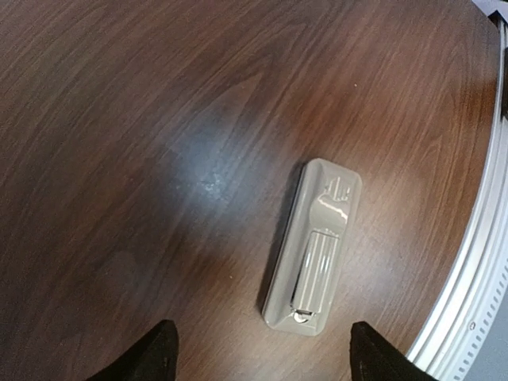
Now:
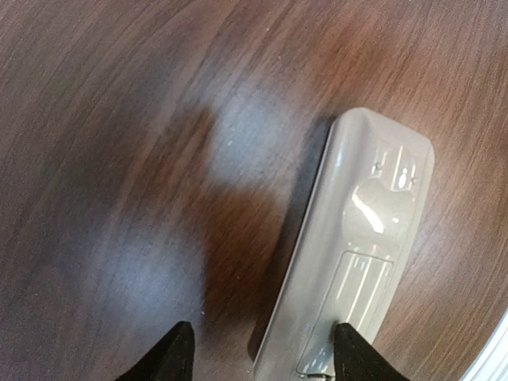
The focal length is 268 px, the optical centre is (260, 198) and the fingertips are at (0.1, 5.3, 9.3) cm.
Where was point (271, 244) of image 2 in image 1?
[271, 236]
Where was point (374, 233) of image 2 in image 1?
[327, 221]
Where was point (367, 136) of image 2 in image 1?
[321, 172]
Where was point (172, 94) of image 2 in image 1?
[216, 149]
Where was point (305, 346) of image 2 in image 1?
[294, 289]
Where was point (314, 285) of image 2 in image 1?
[296, 252]
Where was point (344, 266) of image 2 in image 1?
[311, 240]
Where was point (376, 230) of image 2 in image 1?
[328, 219]
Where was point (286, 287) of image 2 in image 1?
[281, 257]
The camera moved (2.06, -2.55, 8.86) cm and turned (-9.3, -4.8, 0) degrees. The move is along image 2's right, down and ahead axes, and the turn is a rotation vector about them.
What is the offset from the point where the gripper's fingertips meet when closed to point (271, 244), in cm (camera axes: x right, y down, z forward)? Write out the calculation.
Same point in image 1: (271, 236)
Lens distortion: small
With the camera's turn undone = (271, 236) rotated by (9.3, 4.8, 0) degrees = (293, 192)
Parallax in y = 192 - 244 = -52 px
Pixels from centre = 192 - 198 = -6 px
Depth = (focal length * move down - pixels from centre * move ahead) / parallax = (268 * (-2.55) - (-6) * 8.86) / (-52) = (-683.4 - (-53.16)) / (-52) = -630.24 / (-52) = 12.1 cm
Right of the camera = (x - centre x) * depth / focal length = (271 - 260) * 12.1 / 268 = 0.5 cm
Down from the camera = (y - centre y) * depth / focal length = (244 - 198) * 12.1 / 268 = 2.1 cm
Offset = (right, down, depth) - fingertips = (0.5, 2.1, 12.1) - (0.1, 5.3, 9.3) = (0.4, -3.2, 2.8) cm
Between the fingers? no
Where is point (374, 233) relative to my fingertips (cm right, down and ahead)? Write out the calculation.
Same point in image 1: (327, 221)
Lens distortion: small
With the camera's turn undone = (327, 221) rotated by (9.3, 4.8, 0) degrees = (351, 177)
Parallax in y = 177 - 233 = -56 px
Pixels from centre = 177 - 198 = -21 px
Depth = (focal length * move down - pixels from centre * move ahead) / parallax = (268 * (-2.55) - (-21) * 8.86) / (-56) = (-683.4 - (-186.06)) / (-56) = -497.34 / (-56) = 8.9 cm
Right of the camera: about 4.0 cm
Down from the camera: about 1.2 cm
Offset = (right, down, depth) - fingertips = (4.0, 1.2, 8.9) - (0.1, 5.3, 9.3) = (3.9, -4.1, -0.4) cm
Between the fingers? no
